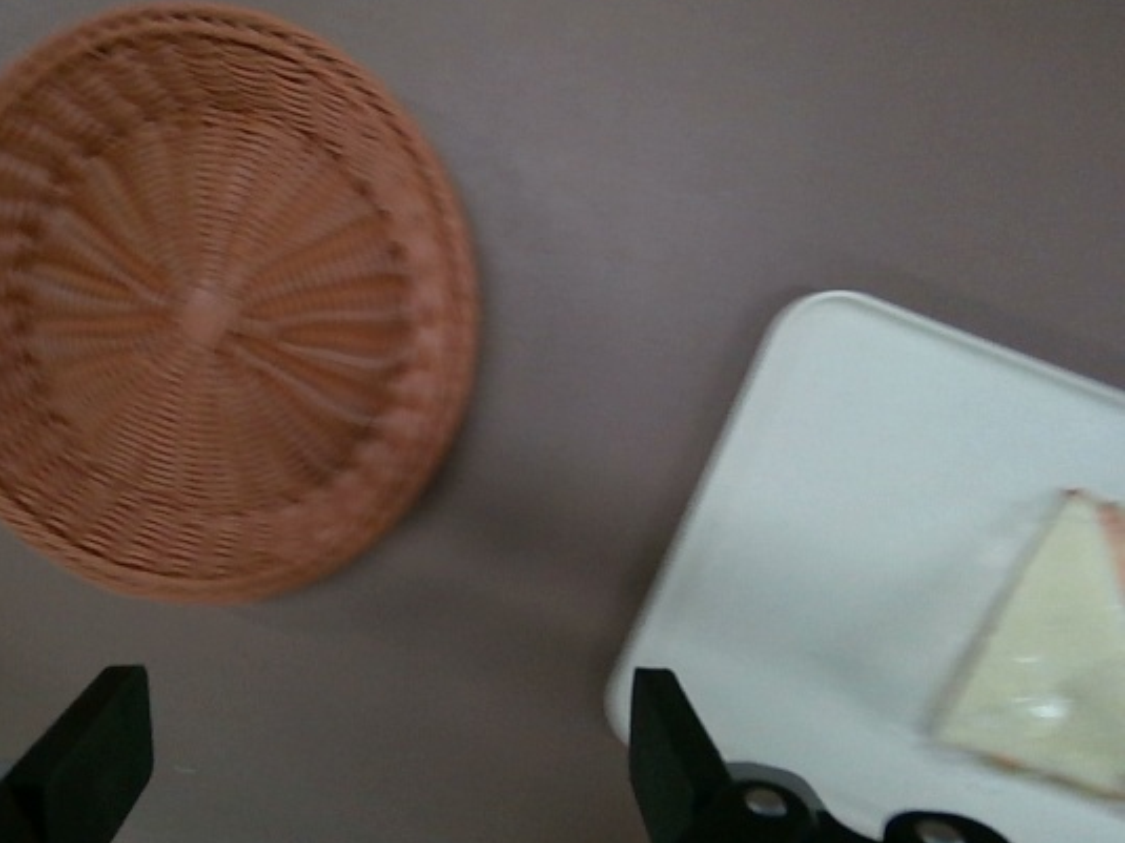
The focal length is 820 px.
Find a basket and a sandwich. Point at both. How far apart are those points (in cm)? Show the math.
Basket: pixel (188, 301), depth ≈ 43.9 cm
Sandwich: pixel (1041, 648), depth ≈ 41.2 cm
Gap across the image ≈ 47.7 cm
Depth gap = 43.9 − 41.2 = 2.7 cm
Distance = √(gap across the image² + depth gap²) = √(47.7² + 2.7²) = 47.8 cm
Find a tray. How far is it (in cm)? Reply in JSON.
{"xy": [829, 513], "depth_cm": 41.8}
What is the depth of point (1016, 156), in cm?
39.2
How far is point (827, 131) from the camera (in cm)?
40.1
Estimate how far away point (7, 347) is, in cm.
44.7
